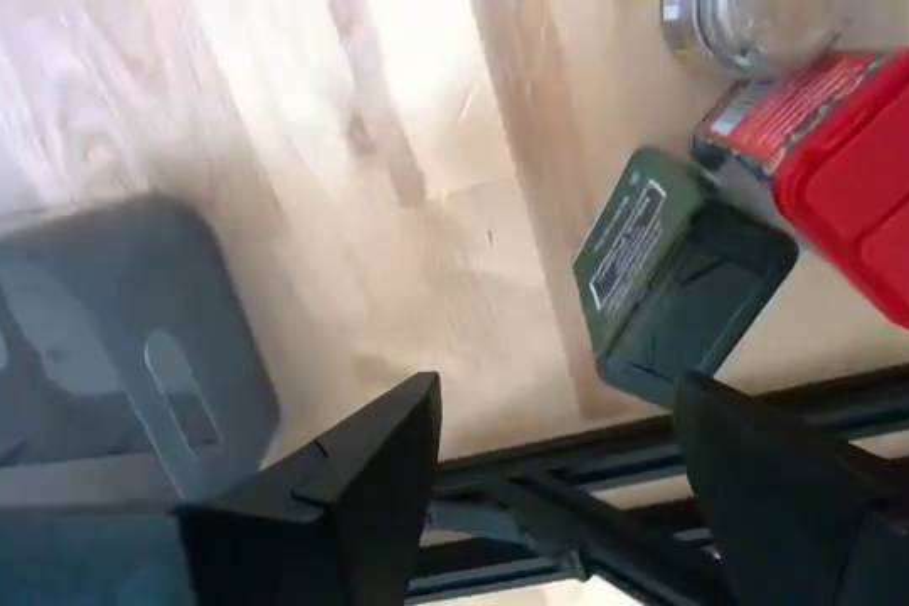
**Question:** State whether the red box at pixel 903,186 appears left or right of the gripper.
**Answer:** right

**Question:** State whether the dark box at pixel 675,276 appears left or right of the gripper.
**Answer:** right

**Question:** Forward distance along the gripper's pointing direction, fingertips to the red box at pixel 903,186?
**Answer:** roughly 3.1 centimetres

**Question:** how far ahead of the gripper tips is the dark box at pixel 675,276 along its axis
**Answer:** roughly 3.9 centimetres

**Question:** Compute the up-down displacement of the dark box at pixel 675,276 from the gripper's pointing axis in the tool frame.
**Answer:** up 1.5 centimetres

